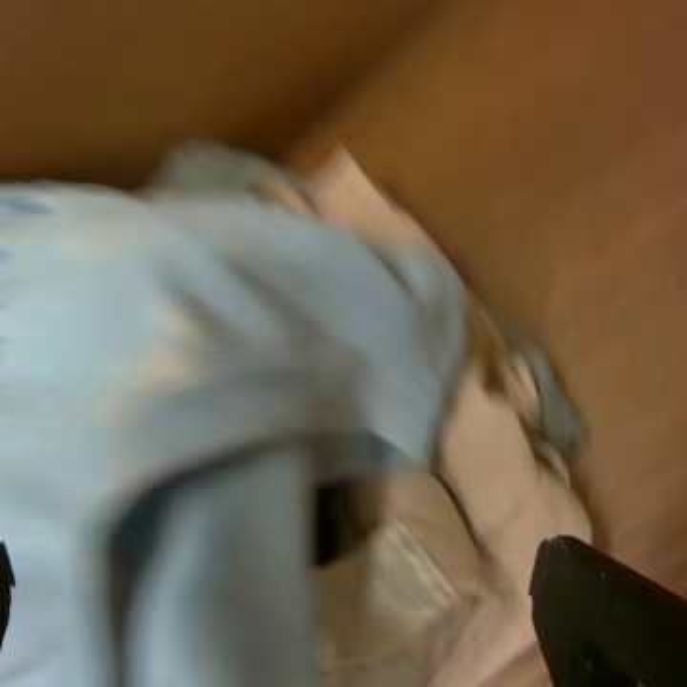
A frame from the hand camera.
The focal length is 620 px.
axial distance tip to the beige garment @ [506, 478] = 0.141 m
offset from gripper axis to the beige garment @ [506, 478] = 0.099 m right / 0.089 m down
